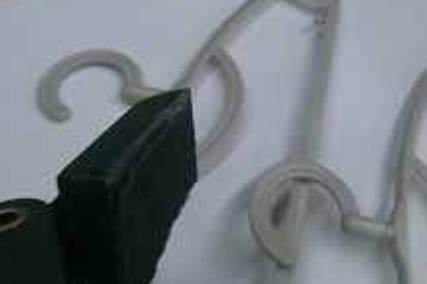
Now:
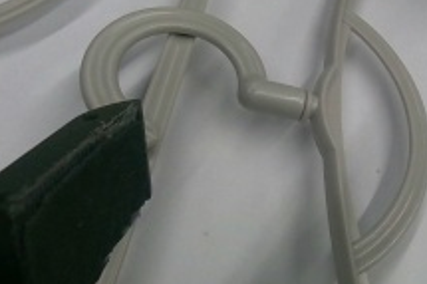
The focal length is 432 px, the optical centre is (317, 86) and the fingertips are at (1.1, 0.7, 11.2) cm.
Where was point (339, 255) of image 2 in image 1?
out of view
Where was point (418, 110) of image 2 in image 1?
out of view
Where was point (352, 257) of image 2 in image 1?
out of view
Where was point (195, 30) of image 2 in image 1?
[311, 177]
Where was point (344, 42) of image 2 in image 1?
[408, 180]
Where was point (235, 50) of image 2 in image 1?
[337, 191]
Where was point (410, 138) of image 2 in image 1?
out of view
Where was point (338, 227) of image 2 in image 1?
out of view
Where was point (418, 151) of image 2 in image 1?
out of view
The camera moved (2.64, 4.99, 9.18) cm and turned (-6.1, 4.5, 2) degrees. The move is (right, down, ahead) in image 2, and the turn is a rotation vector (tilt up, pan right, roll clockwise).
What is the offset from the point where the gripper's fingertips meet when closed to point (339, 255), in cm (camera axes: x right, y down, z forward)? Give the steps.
In image 1: out of view, so can't triangulate
Depth ≈ 14.2 cm
Right of the camera = (x − centre x) × depth / focal length = (339 − 317) × 14.2 / 432 = 0.7 cm
Down from the camera = (y − centre y) × depth / focal length = (255 − 86) × 14.2 / 432 = 5.6 cm
Offset = (right, down, depth) − fingertips = (0.7, 5.6, 14.2) − (1.1, 0.7, 11.2) = (-0.4, 4.9, 3.0) cm
Is that point where the fingertips would close? no
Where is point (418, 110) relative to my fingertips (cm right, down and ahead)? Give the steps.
In image 1: out of view, so can't triangulate
Depth ≈ 19.1 cm
Right of the camera = (x − centre x) × depth / focal length = (418 − 317) × 19.1 / 432 = 4.5 cm
Down from the camera = (y − centre y) × depth / focal length = (110 − 86) × 19.1 / 432 = 1.1 cm
Offset = (right, down, depth) − fingertips = (4.5, 1.1, 19.1) − (1.1, 0.7, 11.2) = (3.4, 0.4, 7.9) cm
Is that point where the fingertips would close? no
